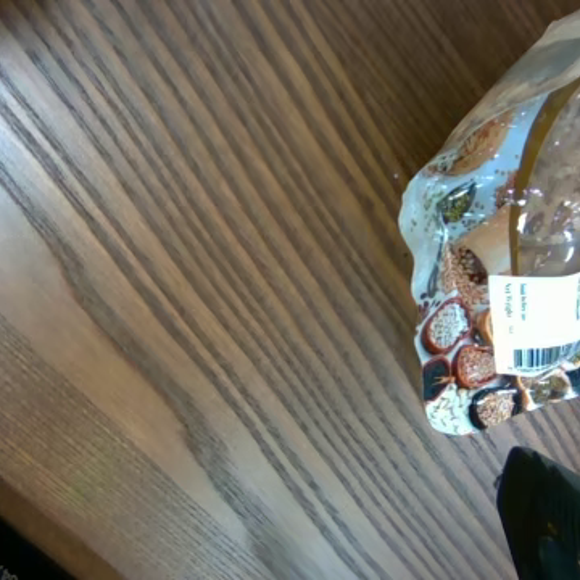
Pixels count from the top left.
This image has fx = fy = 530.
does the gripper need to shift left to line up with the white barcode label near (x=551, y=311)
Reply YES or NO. NO.
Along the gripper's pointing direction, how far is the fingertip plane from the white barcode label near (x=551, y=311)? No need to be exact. 3 inches.
